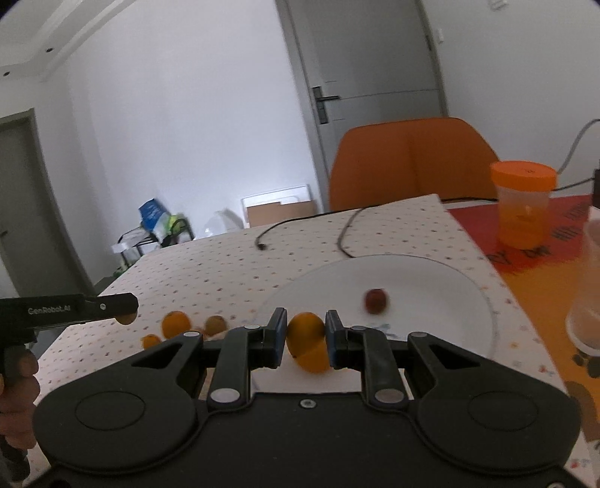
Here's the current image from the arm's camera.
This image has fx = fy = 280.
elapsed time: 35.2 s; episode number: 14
What's the depth of the small dark red fruit located at column 376, row 300 in this frame?
26.6 centimetres

what depth is the white plate located at column 431, row 285 at
25.9 centimetres

Estimate the extra distance from the camera to the orange-lidded jar located at column 523, row 203 compared with point column 186, row 371.
21.1 centimetres

Tell me the distance from the viewpoint to the brownish fruit located at column 216, row 324.
29.1 centimetres

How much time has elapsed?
The elapsed time is 35.2 s.

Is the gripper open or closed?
Mostly closed, around a small orange item.

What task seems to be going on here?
Small round fruits seem to be getting moved onto a white plate with a gripper.

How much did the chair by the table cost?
Can't tell from the photo.

